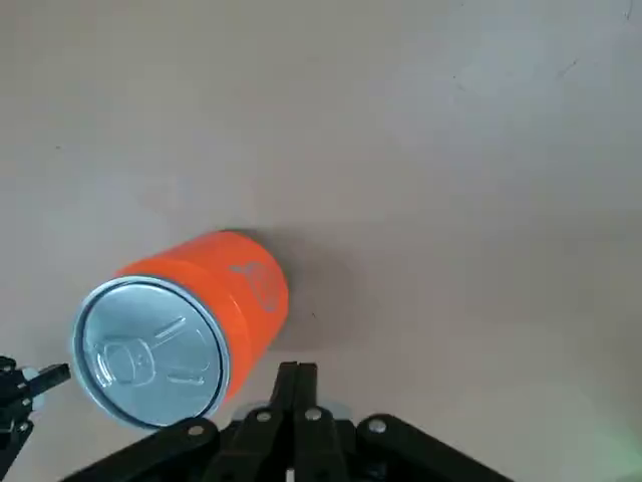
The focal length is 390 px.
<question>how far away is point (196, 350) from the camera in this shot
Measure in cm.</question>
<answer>36.1 centimeters.</answer>
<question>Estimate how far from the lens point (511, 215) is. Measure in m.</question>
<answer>Estimated at 0.489 meters.</answer>
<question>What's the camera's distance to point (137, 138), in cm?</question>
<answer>The camera is 54.8 centimeters from point (137, 138).</answer>
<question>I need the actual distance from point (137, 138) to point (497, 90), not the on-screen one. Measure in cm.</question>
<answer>The distance is about 48.1 centimeters.</answer>
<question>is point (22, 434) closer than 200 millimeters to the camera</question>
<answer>no</answer>
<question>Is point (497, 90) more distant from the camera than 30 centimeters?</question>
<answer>yes</answer>
